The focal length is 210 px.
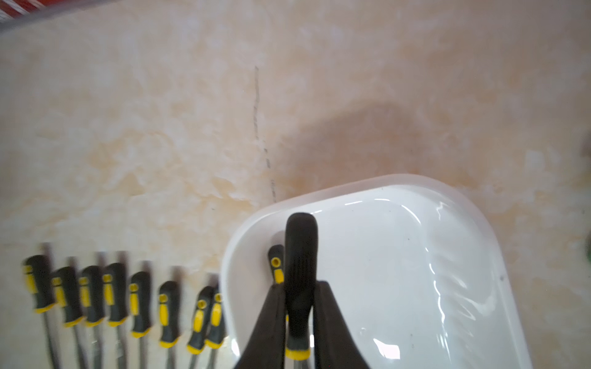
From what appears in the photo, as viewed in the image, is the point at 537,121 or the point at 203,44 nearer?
the point at 537,121

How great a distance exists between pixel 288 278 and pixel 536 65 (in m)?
0.229

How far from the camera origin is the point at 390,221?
0.171 metres

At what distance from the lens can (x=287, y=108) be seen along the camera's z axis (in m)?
0.189

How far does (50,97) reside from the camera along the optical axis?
23.9 cm

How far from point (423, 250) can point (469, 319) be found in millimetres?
58

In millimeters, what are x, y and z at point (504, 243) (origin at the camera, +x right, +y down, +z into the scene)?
(160, 43, 157)

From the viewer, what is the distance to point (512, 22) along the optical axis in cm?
15.8

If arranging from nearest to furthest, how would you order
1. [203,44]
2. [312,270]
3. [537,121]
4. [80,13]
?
[312,270] < [537,121] < [203,44] < [80,13]

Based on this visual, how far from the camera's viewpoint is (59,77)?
0.237 m

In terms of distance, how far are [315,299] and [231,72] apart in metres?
0.197

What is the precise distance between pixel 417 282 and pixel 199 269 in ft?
0.646

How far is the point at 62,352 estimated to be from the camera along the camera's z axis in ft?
0.769

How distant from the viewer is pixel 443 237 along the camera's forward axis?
0.164 metres

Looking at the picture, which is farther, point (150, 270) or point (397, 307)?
point (150, 270)

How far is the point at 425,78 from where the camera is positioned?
6.63 inches

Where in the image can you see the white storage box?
(351,188)

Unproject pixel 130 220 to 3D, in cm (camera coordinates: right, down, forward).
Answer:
(-17.3, 3.7, 21.9)
